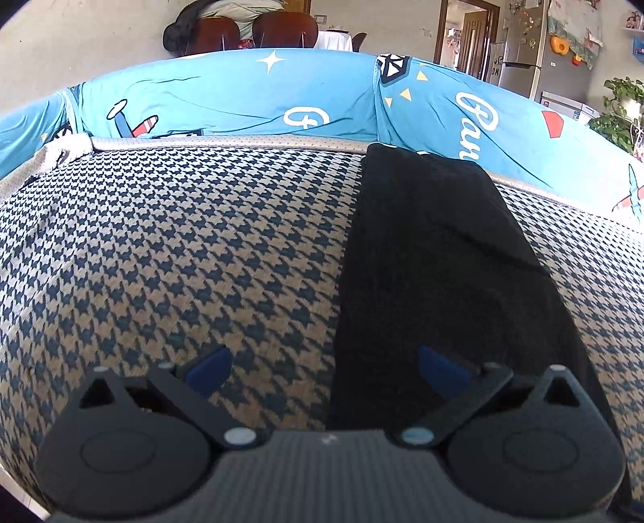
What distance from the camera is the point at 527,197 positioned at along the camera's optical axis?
15.66 inches

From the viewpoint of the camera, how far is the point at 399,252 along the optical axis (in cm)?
22.6

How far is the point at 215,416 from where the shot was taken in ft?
0.210

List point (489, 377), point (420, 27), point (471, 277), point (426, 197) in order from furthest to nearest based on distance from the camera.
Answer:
point (420, 27) > point (426, 197) > point (471, 277) > point (489, 377)

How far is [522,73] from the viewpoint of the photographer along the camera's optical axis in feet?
5.163

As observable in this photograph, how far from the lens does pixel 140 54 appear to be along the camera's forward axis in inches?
37.87

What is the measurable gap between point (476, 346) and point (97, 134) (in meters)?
0.756

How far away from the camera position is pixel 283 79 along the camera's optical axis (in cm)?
41.8

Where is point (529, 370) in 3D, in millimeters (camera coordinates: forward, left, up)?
(156, -130, -60)

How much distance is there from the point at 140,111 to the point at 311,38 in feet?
4.120

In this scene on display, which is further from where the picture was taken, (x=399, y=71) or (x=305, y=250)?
(x=399, y=71)

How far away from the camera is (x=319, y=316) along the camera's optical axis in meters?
0.201

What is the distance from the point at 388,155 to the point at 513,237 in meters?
0.174

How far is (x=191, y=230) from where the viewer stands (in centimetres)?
26.4

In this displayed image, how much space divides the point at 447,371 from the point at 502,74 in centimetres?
297.9

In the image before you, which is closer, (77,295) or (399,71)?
(77,295)

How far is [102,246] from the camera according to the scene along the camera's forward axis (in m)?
0.235

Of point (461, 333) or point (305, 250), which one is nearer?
point (461, 333)

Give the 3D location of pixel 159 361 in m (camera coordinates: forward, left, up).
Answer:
(0.157, 0.103, -0.051)

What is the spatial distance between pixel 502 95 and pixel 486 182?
22.7 cm

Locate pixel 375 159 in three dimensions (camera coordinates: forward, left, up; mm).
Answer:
(322, -54, 136)

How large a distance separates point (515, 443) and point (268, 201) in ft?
0.993

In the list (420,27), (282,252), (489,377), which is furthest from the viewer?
(420,27)
